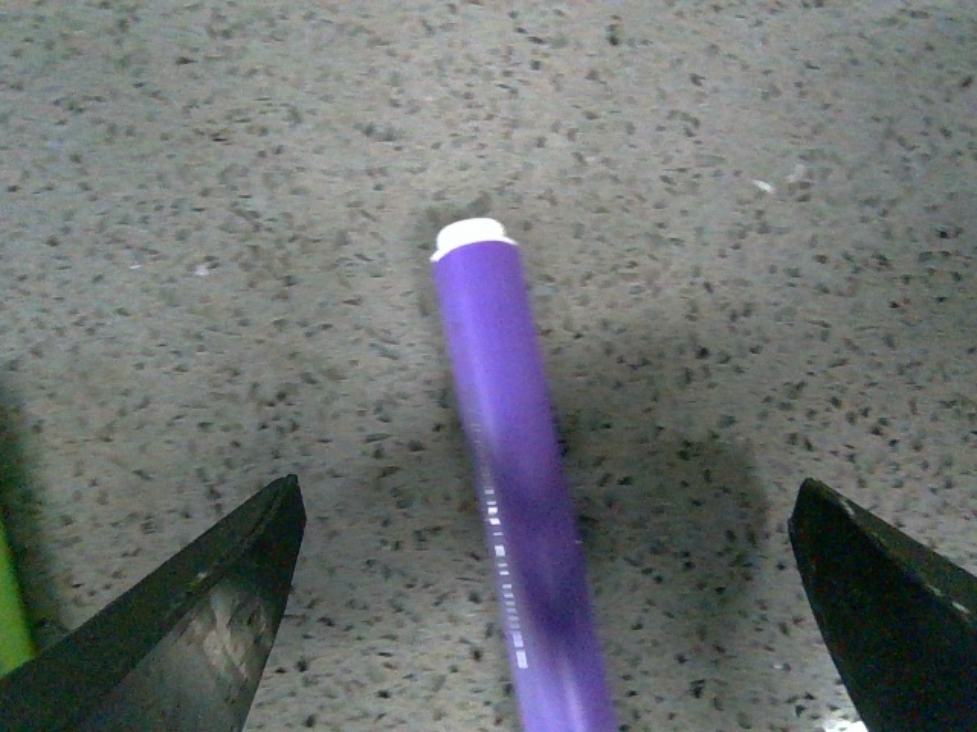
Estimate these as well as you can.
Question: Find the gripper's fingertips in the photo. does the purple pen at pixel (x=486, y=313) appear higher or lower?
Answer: higher

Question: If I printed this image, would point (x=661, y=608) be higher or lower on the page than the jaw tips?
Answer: lower

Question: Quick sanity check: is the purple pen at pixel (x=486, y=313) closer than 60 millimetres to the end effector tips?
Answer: yes

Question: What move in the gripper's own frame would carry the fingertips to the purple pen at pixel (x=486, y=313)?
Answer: 9 millimetres to the left / 29 millimetres up / 11 millimetres forward

